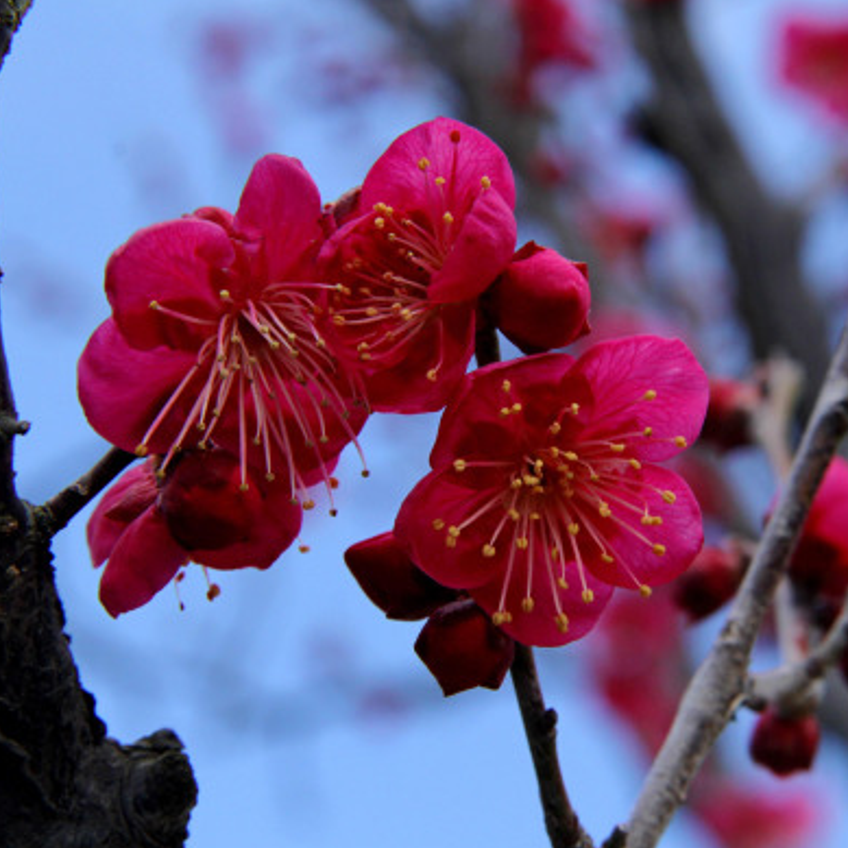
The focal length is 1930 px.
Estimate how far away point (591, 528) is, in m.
0.166
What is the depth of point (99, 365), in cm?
15.4
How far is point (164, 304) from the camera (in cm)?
15.7
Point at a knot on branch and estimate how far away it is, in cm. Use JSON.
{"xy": [158, 790], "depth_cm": 14.5}
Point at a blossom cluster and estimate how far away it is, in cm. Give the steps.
Location: (402, 341)
Edge pixels: (110, 319), (694, 498)
Span in the image = √((694 - 110)² + (498 - 319)²) = 611 px
Physical span ≈ 5.0 cm
Depth = focal length × physical span / span in the image = 1930 × 5.0 / 611 = 15.8 cm
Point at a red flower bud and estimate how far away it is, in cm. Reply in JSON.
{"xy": [541, 299], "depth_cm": 14.8}
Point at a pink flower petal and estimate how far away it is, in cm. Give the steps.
Location: (445, 162)
Edge pixels: (367, 177), (506, 162)
Span in the image = √((506 - 367)² + (177 - 162)²) = 140 px
Physical span ≈ 1.2 cm
Depth = focal length × physical span / span in the image = 1930 × 1.2 / 140 = 16.5 cm
